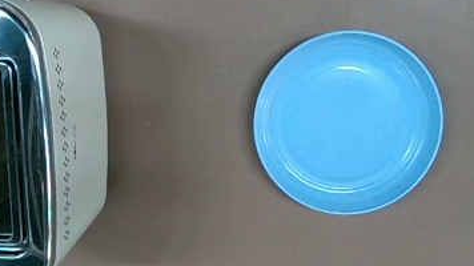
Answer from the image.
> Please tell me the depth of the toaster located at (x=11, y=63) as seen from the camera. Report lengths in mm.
391 millimetres
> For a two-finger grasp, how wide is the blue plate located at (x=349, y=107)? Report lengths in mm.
197 millimetres
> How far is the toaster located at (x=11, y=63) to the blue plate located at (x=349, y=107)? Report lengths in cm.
34.3 centimetres
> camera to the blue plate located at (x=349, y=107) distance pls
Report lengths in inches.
21.9 inches
